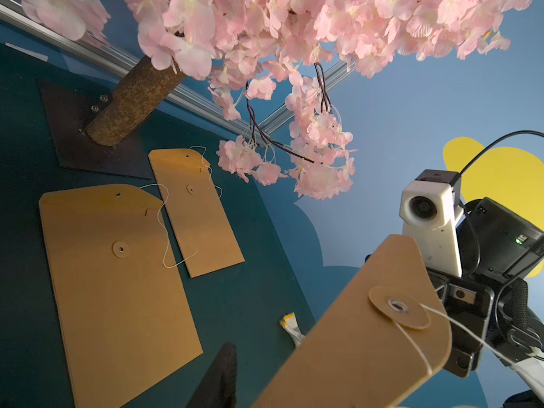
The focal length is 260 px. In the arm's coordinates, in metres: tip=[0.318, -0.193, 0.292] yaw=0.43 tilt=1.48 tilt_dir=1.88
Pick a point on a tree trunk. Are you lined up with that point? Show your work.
Tree trunk: pixel (145, 86)
Where the gripper would land if lowered vertically: (280, 344)
Gap right in the picture ≈ -0.115 m
Gap up in the picture ≈ 0.315 m
Picture right, in the arm's axes = (cos(yaw), sin(yaw)) = (cos(0.43), sin(0.43)) = (0.909, 0.417)
Picture up, in the arm's axes = (-sin(yaw), cos(yaw)) = (-0.417, 0.909)
Move = gap right × picture right + gap up × picture up = -0.115 × (0.909, 0.417) + 0.315 × (-0.417, 0.909) = (-0.236, 0.238) m
Goal = tip + move = (0.318, -0.193) + (-0.236, 0.238) = (0.082, 0.045) m
Distance to move = √((-0.236)² + 0.238²) = 0.335 m
Lined up (within 0.02 m)? 0.335 ≥ 0.02, so no
